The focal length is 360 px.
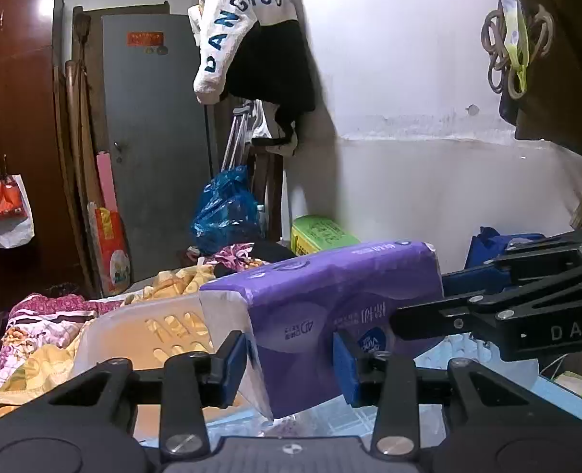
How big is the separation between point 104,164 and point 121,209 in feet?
1.157

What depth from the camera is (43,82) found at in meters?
1.662

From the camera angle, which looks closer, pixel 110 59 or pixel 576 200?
pixel 576 200

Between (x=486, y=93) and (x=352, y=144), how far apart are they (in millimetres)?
543

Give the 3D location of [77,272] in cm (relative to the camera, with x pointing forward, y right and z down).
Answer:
(202.9, -139.1, 22.0)

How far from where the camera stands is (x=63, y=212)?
1.916 meters

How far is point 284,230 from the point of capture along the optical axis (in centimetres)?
175.5

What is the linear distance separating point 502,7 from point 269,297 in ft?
1.934

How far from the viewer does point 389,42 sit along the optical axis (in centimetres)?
94.4

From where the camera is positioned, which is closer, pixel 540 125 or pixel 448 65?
pixel 540 125

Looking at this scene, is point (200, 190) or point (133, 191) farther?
point (200, 190)

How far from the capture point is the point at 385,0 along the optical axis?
0.904 metres

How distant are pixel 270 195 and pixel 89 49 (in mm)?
1930

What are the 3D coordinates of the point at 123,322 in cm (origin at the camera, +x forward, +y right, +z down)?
(25.4, -13.1, 6.6)

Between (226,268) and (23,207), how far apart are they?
152.0 centimetres

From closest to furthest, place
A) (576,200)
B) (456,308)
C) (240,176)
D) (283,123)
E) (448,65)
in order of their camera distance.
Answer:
(456,308)
(576,200)
(448,65)
(283,123)
(240,176)

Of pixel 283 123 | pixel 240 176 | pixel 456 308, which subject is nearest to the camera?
pixel 456 308

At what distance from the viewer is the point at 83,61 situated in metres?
2.140

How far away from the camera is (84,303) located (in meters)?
1.027

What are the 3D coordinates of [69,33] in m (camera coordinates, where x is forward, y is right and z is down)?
(2.031, -1.682, -1.584)

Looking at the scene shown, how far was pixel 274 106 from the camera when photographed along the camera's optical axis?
1.300m

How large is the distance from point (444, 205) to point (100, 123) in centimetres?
234.5

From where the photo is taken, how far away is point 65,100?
1989mm
